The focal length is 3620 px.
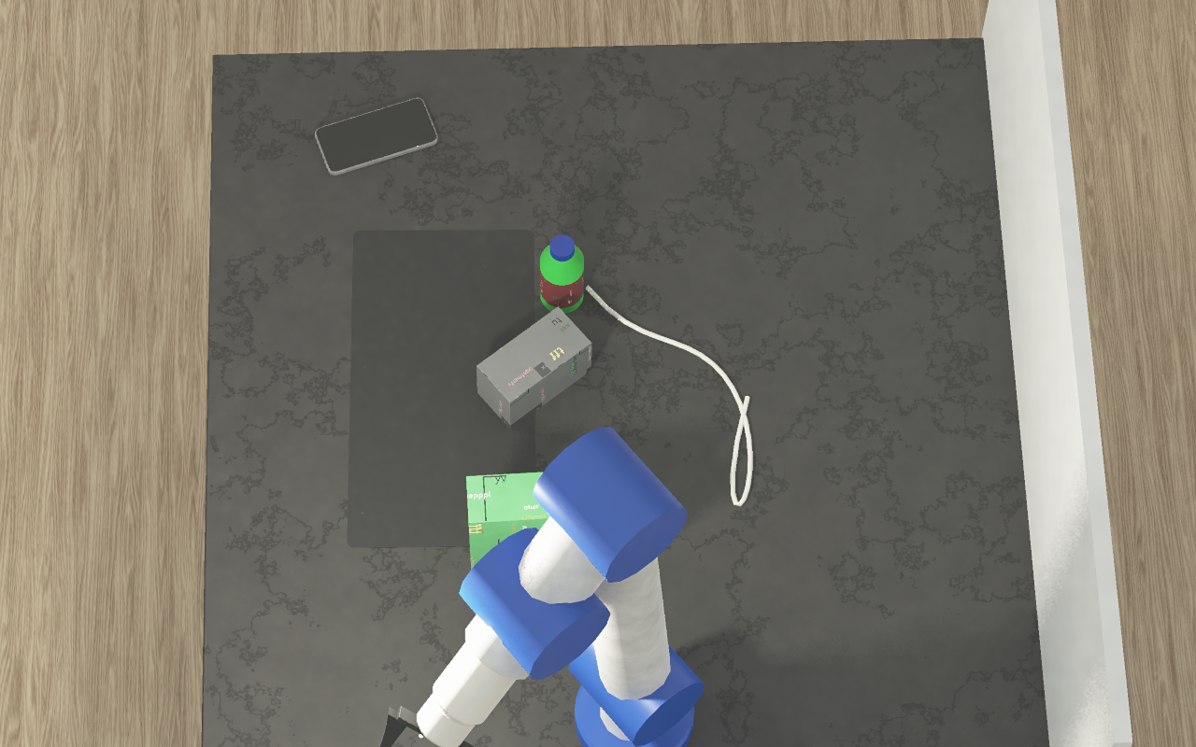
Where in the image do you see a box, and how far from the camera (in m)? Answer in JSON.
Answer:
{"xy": [533, 367], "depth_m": 4.334}

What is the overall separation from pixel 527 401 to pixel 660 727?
473mm

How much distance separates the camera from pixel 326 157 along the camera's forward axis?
4536mm

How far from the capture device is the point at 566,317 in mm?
4364

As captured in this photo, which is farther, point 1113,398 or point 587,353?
point 1113,398

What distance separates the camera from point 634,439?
437.8 centimetres

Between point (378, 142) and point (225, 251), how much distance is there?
0.241 meters

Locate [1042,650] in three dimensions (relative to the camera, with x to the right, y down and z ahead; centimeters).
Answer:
(52.2, 32.6, 424.9)

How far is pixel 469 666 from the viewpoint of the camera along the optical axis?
12.109 feet

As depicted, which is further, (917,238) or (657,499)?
(917,238)

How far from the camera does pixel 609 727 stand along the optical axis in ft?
13.659

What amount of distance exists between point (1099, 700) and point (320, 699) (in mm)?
939

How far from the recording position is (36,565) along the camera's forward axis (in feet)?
16.503

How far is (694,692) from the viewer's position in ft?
13.396

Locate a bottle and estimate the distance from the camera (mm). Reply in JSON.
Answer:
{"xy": [562, 274], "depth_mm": 4368}

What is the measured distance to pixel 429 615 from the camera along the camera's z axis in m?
4.273

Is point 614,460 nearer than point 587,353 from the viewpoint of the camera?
Yes

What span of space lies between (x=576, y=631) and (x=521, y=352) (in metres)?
0.758

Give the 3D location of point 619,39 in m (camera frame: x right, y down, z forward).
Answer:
(0.032, -0.500, 5.418)
